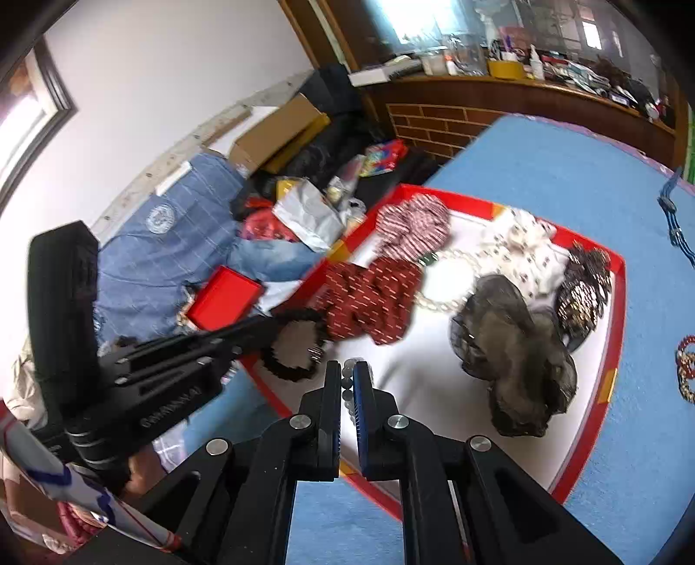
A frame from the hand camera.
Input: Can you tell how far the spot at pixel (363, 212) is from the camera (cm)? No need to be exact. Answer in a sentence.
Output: It's about 87 centimetres away.
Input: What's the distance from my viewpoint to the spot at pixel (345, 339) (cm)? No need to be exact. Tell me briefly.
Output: 22 centimetres or so.
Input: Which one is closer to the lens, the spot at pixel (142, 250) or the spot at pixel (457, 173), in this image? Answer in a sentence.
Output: The spot at pixel (457, 173) is closer.
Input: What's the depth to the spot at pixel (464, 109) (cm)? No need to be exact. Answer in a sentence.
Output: It's roughly 62 centimetres from the lens.
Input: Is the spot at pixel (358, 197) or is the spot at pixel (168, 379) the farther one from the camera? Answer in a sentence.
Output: The spot at pixel (358, 197) is more distant.
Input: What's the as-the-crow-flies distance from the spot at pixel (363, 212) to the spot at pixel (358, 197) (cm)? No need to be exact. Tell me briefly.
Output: Roughly 8 centimetres in a straight line.
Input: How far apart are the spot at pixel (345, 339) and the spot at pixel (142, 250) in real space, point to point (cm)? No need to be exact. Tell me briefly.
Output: Best guess: 107 centimetres.
